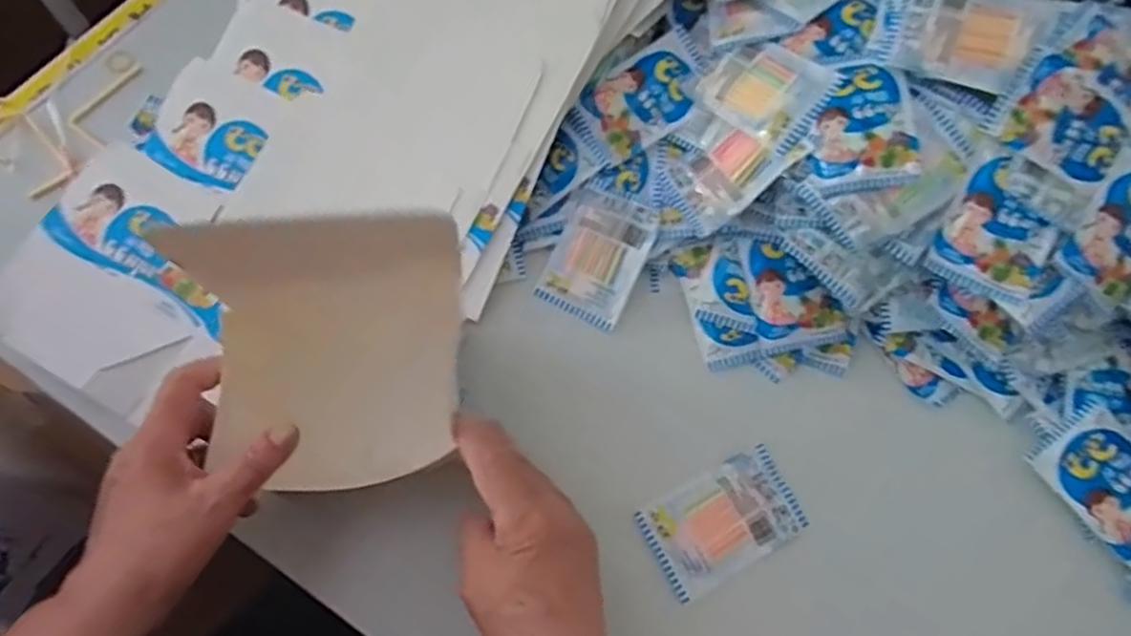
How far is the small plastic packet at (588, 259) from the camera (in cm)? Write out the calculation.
Edge pixels: (625, 199), (572, 315)
Physical span ≈ 9.5 cm
Span in the image = √((625 - 572)² + (315 - 199)²) = 128 px
Focal length ≈ 700 px
Depth = focal length × physical span / span in the image = 700 × 9.5 / 128 = 52.0 cm
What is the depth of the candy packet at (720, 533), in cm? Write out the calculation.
Edge pixels: (657, 561), (787, 485)
Physical span ≈ 10.0 cm
Span in the image = √((787 - 657)² + (561 - 485)²) = 151 px
Depth = focal length × physical span / span in the image = 700 × 10.0 / 151 = 46.4 cm
